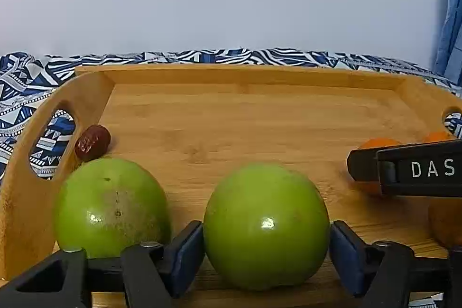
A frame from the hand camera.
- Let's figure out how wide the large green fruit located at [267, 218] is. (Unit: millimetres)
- 47mm
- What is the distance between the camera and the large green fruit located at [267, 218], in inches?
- 4.7in
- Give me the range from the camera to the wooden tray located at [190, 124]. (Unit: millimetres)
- 274mm
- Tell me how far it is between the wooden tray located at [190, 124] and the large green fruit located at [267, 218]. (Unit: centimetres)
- 17.2cm
